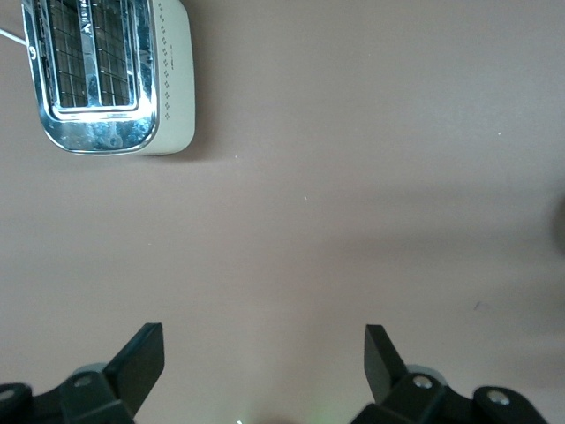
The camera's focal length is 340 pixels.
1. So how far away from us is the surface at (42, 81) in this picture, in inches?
About 16.3in.
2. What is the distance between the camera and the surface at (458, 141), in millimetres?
About 574mm.
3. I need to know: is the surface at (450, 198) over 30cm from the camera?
Yes.
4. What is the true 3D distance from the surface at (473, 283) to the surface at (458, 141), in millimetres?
About 257mm.
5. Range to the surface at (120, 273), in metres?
About 0.641m.
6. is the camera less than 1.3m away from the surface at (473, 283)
Yes.
